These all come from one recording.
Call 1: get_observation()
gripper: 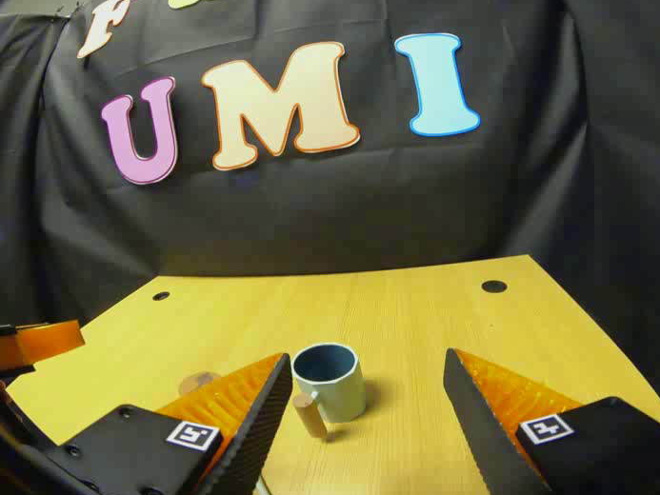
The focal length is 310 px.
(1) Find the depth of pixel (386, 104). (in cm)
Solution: 61.2
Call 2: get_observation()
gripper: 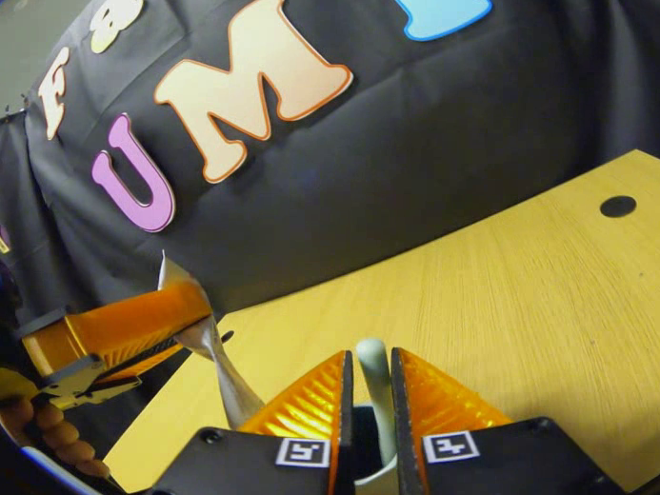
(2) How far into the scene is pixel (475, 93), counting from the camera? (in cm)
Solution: 37.5
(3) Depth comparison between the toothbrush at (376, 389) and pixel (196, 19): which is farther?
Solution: pixel (196, 19)
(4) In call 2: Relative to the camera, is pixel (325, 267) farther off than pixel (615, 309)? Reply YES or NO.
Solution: YES
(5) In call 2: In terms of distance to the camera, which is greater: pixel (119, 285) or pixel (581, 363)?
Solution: pixel (119, 285)
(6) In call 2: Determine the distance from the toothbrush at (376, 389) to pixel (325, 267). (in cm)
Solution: 48.6
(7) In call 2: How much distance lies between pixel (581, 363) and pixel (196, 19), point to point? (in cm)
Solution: 86.9
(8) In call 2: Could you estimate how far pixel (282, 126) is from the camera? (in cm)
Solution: 50.6
